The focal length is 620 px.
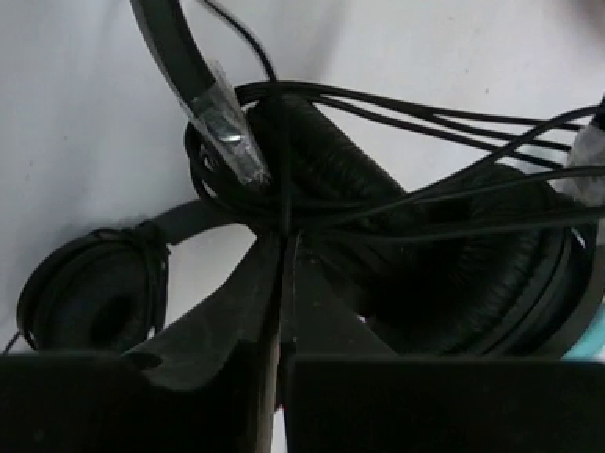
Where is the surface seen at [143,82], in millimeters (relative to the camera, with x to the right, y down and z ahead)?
(-78, -70, 295)

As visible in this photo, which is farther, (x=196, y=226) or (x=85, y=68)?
(x=196, y=226)

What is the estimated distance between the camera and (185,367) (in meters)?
0.07

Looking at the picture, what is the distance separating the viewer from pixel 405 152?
37.5cm

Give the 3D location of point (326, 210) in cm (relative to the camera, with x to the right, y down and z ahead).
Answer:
(0.6, -0.4, 16.2)

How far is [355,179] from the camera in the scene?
170 millimetres

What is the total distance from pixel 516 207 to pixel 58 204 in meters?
0.23

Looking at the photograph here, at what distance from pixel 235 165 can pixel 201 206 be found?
0.18 meters

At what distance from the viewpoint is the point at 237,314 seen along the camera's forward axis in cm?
9.5

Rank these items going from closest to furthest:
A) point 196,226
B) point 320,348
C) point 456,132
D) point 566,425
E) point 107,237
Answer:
point 566,425 < point 320,348 < point 107,237 < point 196,226 < point 456,132

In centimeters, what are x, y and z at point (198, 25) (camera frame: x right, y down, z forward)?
(-5.1, -9.8, 29.2)

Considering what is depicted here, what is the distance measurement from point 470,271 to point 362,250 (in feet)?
0.10

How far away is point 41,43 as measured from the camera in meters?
0.27

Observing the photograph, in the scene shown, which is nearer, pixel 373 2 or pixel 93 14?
pixel 93 14

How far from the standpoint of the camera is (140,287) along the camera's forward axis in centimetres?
30.4

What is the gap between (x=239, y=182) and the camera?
156 mm

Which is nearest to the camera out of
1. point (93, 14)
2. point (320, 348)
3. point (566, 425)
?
point (566, 425)

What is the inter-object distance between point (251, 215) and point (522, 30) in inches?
11.10

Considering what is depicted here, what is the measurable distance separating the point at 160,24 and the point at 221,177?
45 mm

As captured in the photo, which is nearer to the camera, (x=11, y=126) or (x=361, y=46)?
(x=11, y=126)

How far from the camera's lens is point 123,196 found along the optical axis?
31.9 centimetres

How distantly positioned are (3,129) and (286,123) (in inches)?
6.88

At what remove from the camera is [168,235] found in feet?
1.04
